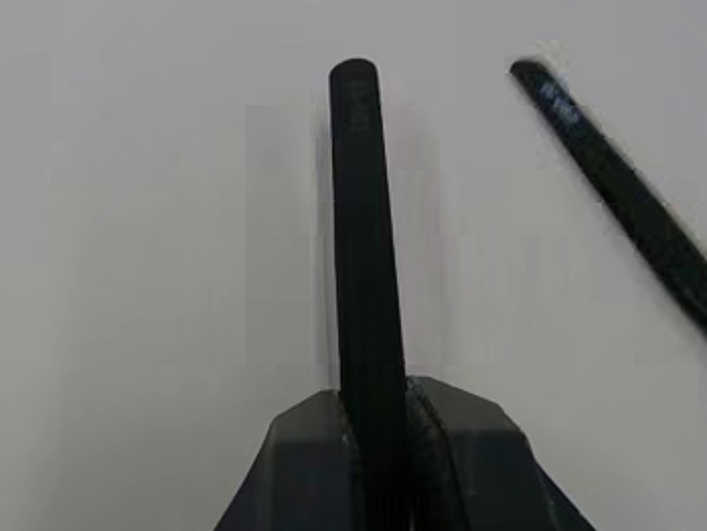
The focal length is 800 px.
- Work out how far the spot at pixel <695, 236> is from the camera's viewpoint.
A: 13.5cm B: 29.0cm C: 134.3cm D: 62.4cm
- A
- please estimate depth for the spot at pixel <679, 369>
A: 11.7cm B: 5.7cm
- A
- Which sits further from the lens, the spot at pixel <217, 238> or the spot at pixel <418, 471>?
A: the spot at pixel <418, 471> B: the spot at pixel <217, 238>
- B
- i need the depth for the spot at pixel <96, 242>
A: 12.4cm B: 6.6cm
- A
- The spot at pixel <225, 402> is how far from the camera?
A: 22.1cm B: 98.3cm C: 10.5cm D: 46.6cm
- C
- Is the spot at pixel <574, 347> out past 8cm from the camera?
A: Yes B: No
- A
